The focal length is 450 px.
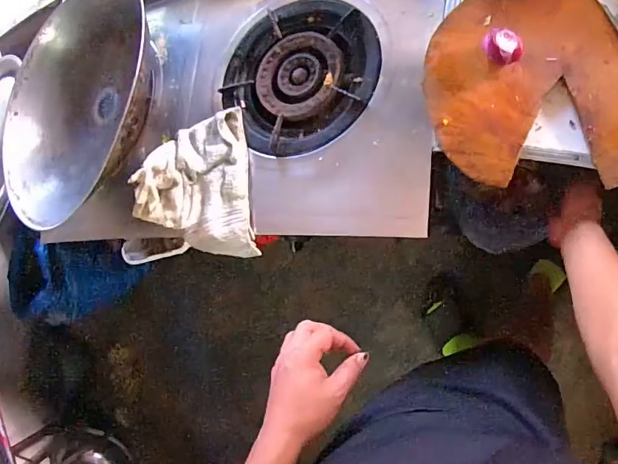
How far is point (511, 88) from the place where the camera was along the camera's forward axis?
1.705 feet

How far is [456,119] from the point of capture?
0.551 m

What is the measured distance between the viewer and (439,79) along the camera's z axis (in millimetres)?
555

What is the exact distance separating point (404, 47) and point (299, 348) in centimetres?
42.9

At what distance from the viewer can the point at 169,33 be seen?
30.81 inches

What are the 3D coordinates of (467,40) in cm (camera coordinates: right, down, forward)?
(18.4, -26.0, 53.6)

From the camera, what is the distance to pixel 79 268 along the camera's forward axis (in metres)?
1.752

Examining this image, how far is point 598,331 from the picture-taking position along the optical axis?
39.5 cm

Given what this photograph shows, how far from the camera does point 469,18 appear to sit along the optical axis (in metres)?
0.536

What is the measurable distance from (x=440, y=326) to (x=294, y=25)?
0.966m

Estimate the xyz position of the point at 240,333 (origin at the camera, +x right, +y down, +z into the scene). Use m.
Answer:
(-0.253, 0.341, 1.570)

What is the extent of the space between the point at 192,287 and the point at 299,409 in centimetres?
129.1

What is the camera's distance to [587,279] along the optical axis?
447 millimetres

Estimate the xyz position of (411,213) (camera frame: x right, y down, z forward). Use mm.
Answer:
(139, -25, 609)

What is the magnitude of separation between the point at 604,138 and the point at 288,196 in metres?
0.451

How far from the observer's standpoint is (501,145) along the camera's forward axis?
0.530 m
